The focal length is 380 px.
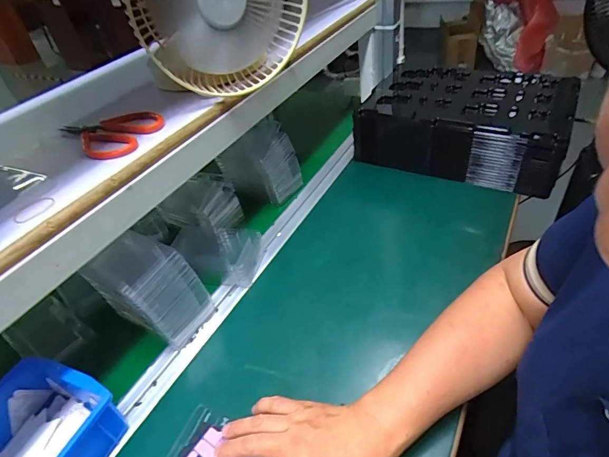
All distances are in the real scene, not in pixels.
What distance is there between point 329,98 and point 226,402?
2.307 ft

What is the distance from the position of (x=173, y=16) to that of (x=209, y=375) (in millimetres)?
399

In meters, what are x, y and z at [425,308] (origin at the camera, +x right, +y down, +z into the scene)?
(0.153, 0.102, 0.489)

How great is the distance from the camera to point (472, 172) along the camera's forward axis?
0.638m

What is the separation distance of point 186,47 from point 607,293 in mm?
511

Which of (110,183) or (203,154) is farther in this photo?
(203,154)

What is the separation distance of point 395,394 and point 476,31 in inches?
108.02

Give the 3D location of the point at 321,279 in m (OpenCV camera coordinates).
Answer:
(0.024, 0.073, 0.543)

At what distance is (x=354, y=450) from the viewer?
331mm

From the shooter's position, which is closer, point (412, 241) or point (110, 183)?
point (110, 183)

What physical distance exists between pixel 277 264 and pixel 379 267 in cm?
14.8

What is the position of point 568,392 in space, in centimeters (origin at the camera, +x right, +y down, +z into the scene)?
(16.4, 10.2, 23.9)

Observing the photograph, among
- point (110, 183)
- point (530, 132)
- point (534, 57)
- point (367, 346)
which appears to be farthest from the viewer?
point (534, 57)

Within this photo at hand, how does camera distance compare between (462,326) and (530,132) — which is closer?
(462,326)

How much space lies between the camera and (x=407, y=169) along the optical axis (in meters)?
0.698

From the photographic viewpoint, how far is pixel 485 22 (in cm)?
239.5

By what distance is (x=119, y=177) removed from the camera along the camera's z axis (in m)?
0.367

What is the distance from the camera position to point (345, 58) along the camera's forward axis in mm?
835

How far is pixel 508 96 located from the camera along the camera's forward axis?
65.0 cm

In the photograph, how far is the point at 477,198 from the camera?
625 millimetres

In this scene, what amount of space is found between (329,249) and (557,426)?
1.246ft

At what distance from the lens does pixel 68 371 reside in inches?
15.72

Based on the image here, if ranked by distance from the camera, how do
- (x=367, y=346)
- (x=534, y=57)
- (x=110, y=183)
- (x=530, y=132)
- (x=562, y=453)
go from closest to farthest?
(x=562, y=453), (x=110, y=183), (x=367, y=346), (x=530, y=132), (x=534, y=57)
